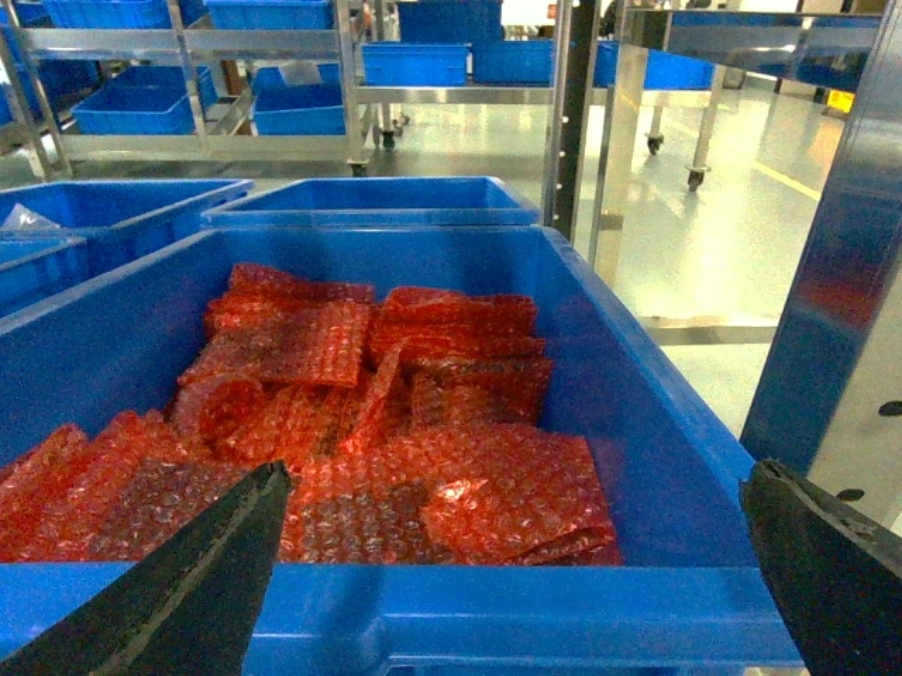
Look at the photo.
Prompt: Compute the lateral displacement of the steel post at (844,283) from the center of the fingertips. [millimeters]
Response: Right 137 millimeters

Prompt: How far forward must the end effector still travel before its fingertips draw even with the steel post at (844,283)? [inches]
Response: 5.0 inches

